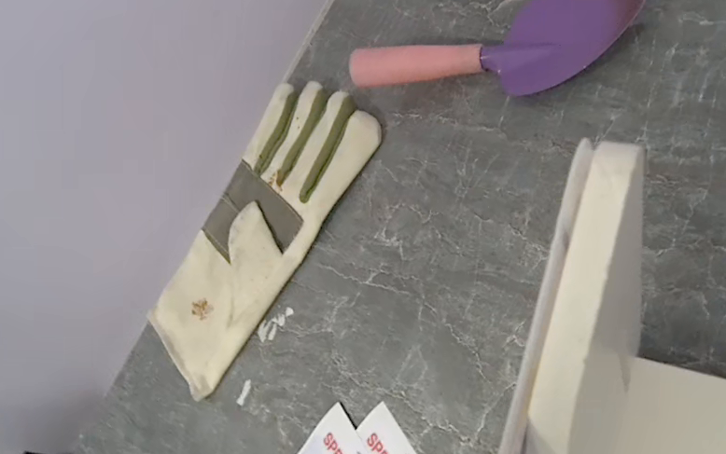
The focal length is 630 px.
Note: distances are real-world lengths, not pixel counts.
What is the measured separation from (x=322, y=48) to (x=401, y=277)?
243mm

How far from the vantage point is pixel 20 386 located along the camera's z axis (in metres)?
0.605

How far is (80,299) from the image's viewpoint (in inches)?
23.97

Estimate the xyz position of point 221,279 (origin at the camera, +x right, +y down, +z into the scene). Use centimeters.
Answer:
(-11.6, 4.4, 54.4)

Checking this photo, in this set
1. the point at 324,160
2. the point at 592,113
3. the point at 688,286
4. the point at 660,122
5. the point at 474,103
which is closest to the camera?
the point at 688,286

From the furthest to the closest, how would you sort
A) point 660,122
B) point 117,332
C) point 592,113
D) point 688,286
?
point 117,332 > point 592,113 > point 660,122 > point 688,286

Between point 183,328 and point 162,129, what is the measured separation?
0.171m

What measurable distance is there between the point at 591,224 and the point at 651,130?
253mm

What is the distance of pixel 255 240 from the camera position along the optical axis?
529 millimetres

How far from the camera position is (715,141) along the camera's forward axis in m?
0.321

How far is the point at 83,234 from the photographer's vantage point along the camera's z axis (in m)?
0.592

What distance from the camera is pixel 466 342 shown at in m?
0.372

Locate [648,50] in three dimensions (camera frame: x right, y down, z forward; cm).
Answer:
(16.9, -9.5, 37.0)

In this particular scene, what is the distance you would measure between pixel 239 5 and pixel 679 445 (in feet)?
1.656

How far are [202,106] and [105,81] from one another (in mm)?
83

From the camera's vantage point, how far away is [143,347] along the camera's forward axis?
591 mm

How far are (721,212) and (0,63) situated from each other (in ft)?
1.689

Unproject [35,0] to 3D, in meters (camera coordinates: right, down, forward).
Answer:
(-0.242, -0.154, 0.526)

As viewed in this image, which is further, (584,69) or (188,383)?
(188,383)

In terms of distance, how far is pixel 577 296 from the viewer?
12.4 centimetres

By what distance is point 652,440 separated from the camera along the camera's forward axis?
0.276 meters

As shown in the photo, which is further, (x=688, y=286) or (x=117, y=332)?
(x=117, y=332)

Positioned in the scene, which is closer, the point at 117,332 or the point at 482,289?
the point at 482,289
